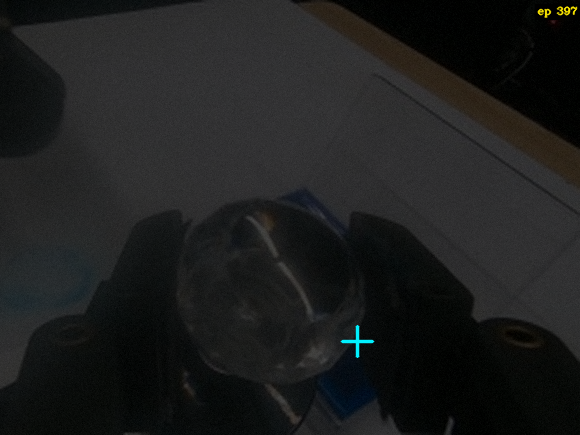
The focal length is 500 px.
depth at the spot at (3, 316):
0.24 meters
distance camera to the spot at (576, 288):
0.35 meters
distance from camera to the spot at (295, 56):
0.51 meters
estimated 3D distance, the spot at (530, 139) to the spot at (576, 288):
0.21 meters
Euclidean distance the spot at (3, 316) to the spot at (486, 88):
1.94 meters
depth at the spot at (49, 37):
0.44 meters
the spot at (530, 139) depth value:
0.51 meters
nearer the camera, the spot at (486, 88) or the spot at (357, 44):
the spot at (357, 44)
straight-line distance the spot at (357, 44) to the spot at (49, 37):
0.34 meters
